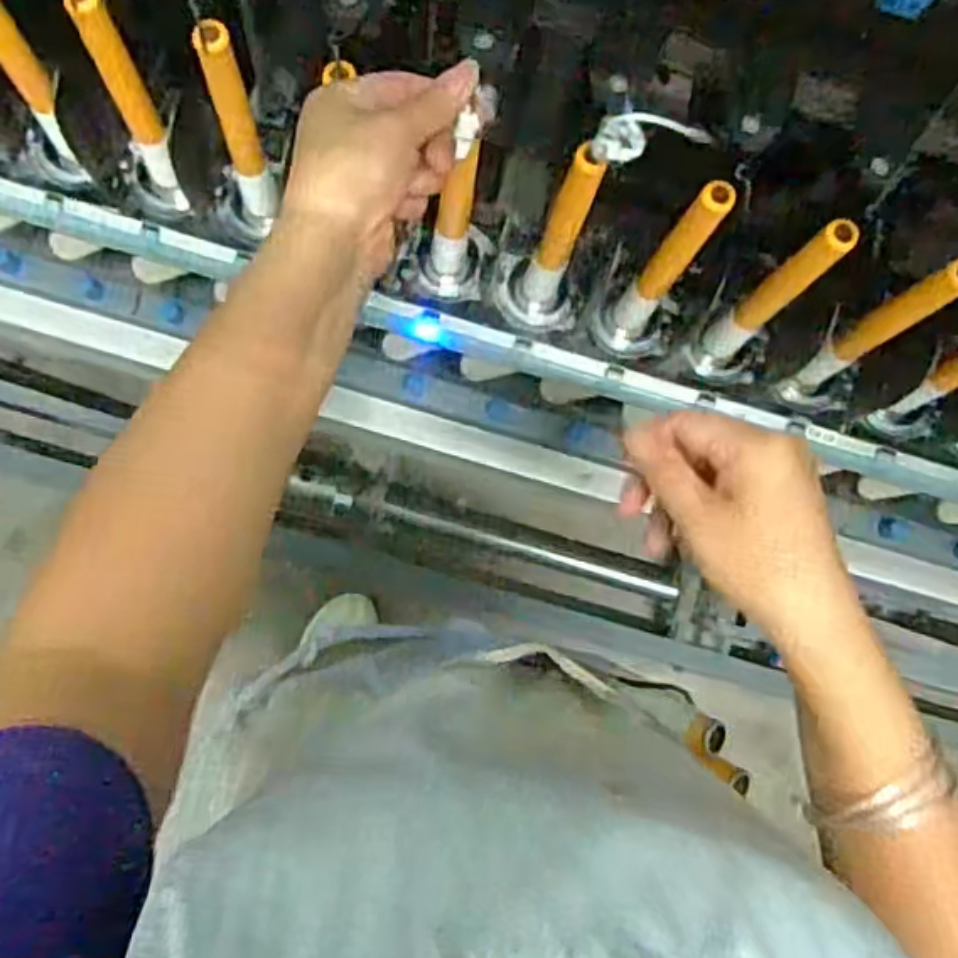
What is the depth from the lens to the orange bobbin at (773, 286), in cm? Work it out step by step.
Edges: (700, 360), (853, 222)
Actual span across the view ~ 13.1 cm
Apparent span = sqrt((853 - 700)**2 + (360 - 222)**2) = 206 px
Focal length ~ 950 px
Depth = focal length * actual span / apparent span = 950 * 13.1 / 206 = 60.4 cm
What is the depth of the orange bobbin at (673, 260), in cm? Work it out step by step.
Edges: (727, 181), (615, 338)
Actual span across the view ~ 12.3 cm
Apparent span = sqrt((727 - 615)**2 + (338 - 181)**2) = 193 px
Depth = focal length * actual span / apparent span = 950 * 12.3 / 193 = 60.5 cm
